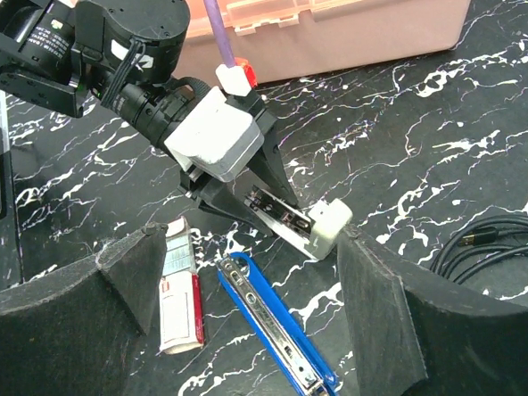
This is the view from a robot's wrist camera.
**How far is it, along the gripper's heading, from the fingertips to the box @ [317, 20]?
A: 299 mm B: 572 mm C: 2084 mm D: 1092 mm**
A

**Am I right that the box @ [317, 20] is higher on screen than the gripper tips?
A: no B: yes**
B

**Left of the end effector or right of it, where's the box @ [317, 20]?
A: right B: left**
A

